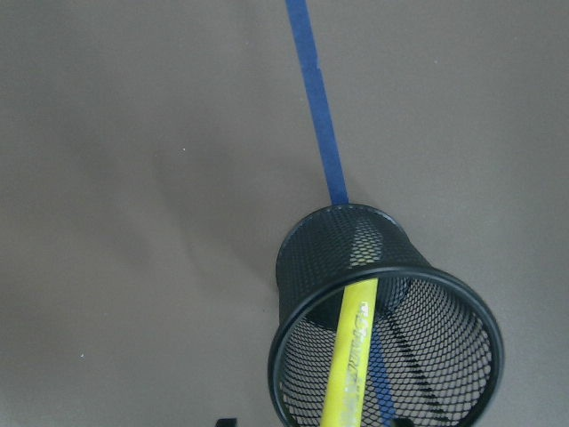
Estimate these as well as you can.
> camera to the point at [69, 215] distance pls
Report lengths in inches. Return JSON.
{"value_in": 9.3}
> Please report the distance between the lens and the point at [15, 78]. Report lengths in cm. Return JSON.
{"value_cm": 21.3}
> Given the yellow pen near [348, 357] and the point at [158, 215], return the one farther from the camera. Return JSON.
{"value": "point at [158, 215]"}
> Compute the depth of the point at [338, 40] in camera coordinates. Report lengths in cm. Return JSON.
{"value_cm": 21.2}
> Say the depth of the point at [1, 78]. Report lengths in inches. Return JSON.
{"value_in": 8.4}
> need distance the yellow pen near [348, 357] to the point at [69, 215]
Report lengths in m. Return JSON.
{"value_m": 0.173}
